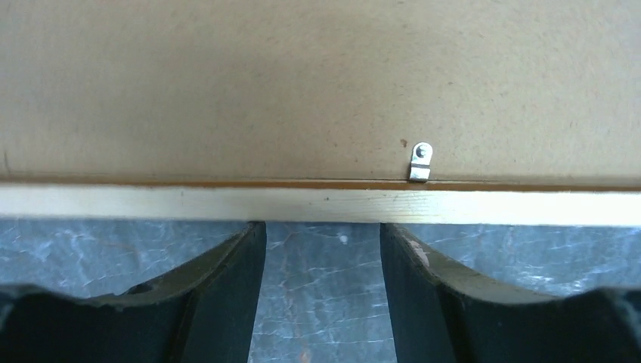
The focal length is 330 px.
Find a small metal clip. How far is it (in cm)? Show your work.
Pixel: (421, 153)
Edge pixels: (418, 180), (423, 142)
Size in pixels = sqrt((423 - 418)^2 + (180 - 142)^2) = 38 px
True size: about 1.7 cm
Depth = focal length * true size / size in pixels = 330 * 1.7 / 38 = 14.8 cm
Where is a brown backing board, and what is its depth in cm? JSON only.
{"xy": [190, 88], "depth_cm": 13.5}
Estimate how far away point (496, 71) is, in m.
0.128
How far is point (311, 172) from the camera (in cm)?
14.5
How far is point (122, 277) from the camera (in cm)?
17.4
